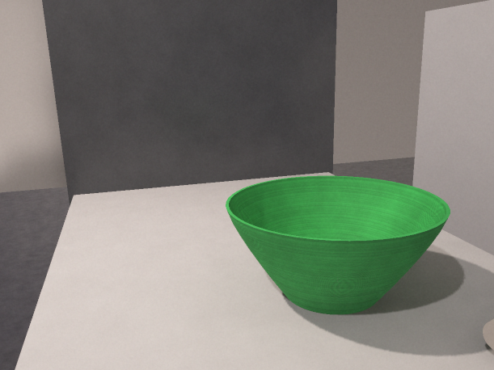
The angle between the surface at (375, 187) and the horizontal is 69 degrees.
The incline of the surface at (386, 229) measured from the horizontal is 58 degrees.
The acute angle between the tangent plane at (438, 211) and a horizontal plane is 69 degrees.
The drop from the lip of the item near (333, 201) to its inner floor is 11.0 centimetres.
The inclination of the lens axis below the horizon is 15 degrees.
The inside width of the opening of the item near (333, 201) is 23.7 centimetres.
